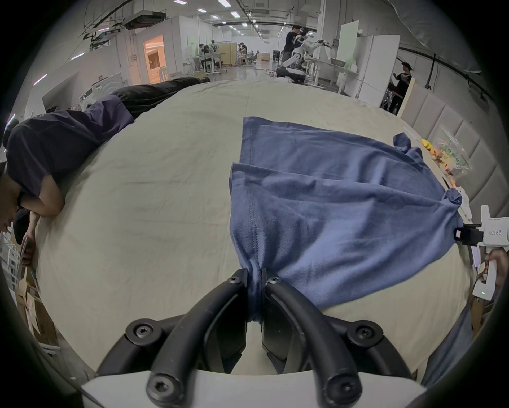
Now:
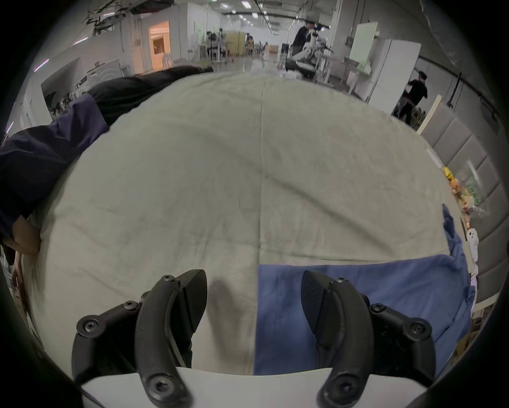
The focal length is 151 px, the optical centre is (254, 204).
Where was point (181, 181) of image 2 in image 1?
[201, 133]
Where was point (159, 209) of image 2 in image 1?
[188, 143]
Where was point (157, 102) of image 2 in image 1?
[172, 103]
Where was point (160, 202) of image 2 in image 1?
[188, 141]
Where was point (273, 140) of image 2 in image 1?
[254, 114]
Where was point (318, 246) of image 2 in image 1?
[278, 150]
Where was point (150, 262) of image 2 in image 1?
[181, 162]
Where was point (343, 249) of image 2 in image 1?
[296, 152]
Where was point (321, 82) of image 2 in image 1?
[311, 85]
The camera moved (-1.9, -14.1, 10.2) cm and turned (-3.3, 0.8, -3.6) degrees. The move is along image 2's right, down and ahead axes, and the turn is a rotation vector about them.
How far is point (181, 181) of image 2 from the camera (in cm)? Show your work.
Match in image 1: (201, 133)
Lens distortion: too large to triangulate
Depth by eye ~ 16.1 cm
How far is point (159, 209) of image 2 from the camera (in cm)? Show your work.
Match in image 1: (188, 143)
Lens distortion: too large to triangulate
Depth by eye ~ 14.1 cm
